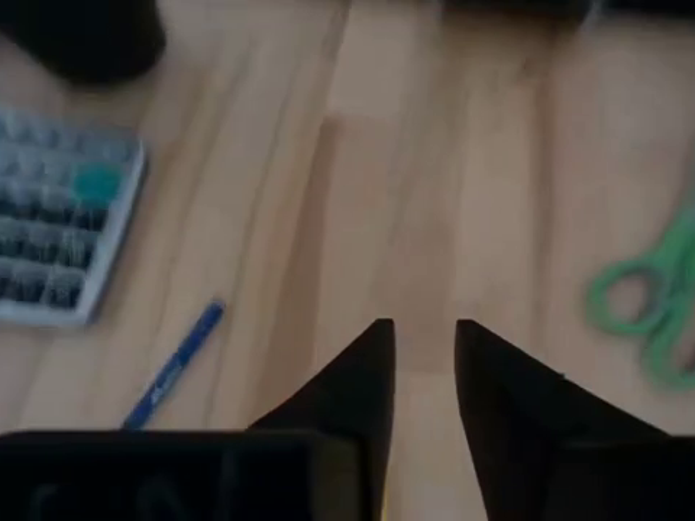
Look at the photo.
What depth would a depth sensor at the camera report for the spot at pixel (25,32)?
25.9 cm
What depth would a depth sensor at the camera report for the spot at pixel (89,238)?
27.8 cm
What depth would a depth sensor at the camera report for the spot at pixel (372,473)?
6.7 cm
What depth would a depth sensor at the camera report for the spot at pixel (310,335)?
26.0 cm
